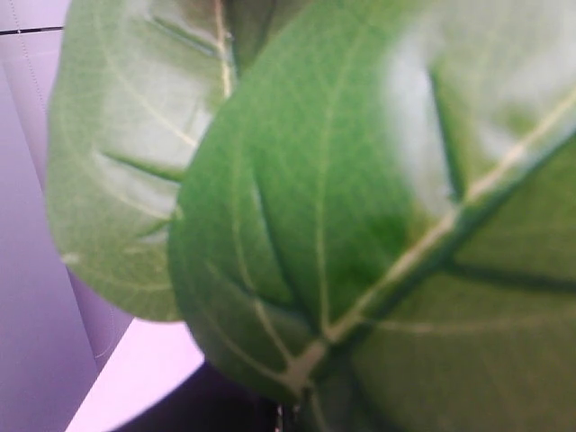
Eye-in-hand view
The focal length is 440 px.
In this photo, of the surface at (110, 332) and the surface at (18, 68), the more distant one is the surface at (110, 332).
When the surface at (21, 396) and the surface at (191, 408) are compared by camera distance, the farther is the surface at (21, 396).
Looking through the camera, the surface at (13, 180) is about 77 centimetres away.
